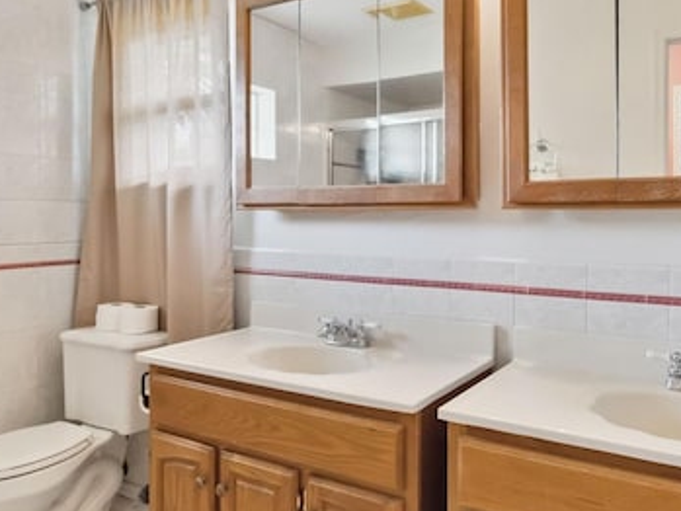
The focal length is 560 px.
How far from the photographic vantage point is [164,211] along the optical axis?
96.7 inches

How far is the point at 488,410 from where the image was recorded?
1.22m

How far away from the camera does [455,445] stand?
1.26 meters

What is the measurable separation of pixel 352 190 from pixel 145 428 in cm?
132

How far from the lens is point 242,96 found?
7.11 ft

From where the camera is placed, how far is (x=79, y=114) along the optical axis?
2768 mm

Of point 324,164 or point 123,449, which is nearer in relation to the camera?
point 324,164

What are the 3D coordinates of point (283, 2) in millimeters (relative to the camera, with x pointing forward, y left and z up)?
(2042, 199, 928)

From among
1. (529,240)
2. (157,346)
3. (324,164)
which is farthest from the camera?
(157,346)

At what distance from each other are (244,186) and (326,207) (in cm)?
37

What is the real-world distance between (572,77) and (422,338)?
3.00ft

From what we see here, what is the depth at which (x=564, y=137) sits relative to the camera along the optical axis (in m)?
1.49

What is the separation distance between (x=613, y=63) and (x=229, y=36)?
1.49m

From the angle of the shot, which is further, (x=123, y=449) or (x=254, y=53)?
(x=123, y=449)

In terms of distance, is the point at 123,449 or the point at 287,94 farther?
the point at 123,449

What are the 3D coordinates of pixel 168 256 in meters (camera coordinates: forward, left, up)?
(2.35, 0.67, 0.00)

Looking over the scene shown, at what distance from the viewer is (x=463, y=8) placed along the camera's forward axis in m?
1.62

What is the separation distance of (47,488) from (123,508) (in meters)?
0.56

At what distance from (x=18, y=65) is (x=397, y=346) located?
2036mm

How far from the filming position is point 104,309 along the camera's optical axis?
2529 mm

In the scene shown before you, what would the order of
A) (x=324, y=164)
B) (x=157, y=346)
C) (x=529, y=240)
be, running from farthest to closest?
(x=157, y=346)
(x=324, y=164)
(x=529, y=240)

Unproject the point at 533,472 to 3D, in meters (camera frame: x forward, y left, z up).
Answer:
(1.14, -0.40, -0.45)

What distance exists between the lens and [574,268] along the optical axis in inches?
60.1
